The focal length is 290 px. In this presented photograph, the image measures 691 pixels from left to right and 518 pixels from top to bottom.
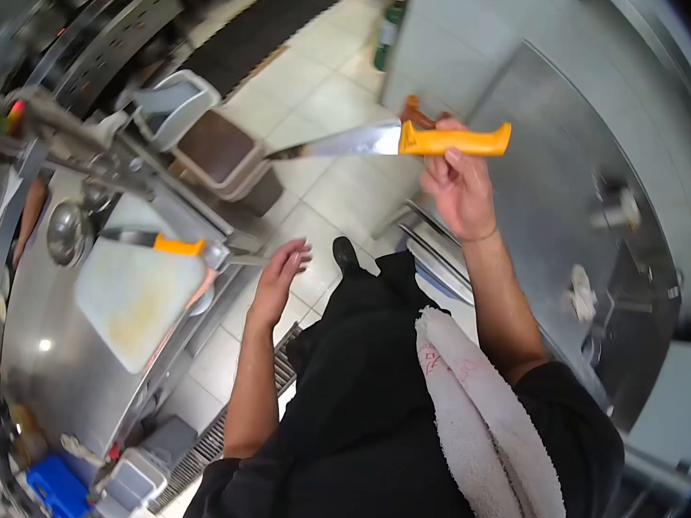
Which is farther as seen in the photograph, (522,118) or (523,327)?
(522,118)

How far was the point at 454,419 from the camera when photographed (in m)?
0.18

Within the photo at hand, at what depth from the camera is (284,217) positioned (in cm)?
147.1

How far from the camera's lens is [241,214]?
1424mm

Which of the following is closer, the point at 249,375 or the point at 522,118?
the point at 249,375

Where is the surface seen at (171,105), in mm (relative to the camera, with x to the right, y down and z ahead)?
(-661, -616, 851)

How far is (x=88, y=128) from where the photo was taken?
494mm

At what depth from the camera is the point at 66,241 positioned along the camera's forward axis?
520mm

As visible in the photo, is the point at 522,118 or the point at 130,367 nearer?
the point at 130,367

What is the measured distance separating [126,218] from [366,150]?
1.988 feet

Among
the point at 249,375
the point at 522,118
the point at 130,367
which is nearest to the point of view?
the point at 249,375

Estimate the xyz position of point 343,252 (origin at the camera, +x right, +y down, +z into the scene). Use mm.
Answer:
(-12, -33, 1423)

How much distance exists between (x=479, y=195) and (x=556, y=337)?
2.695 ft

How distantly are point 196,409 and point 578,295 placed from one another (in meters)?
2.00

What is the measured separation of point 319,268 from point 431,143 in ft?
3.93

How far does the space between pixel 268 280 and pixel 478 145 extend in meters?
0.38

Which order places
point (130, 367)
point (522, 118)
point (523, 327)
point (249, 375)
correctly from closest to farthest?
point (523, 327)
point (249, 375)
point (130, 367)
point (522, 118)

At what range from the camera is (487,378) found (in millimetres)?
189

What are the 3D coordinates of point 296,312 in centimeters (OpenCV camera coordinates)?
(-25.1, 27.7, 144.8)

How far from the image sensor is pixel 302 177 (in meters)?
1.44

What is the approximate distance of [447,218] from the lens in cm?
36.8

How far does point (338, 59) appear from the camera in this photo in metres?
1.38

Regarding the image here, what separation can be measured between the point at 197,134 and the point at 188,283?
609 millimetres
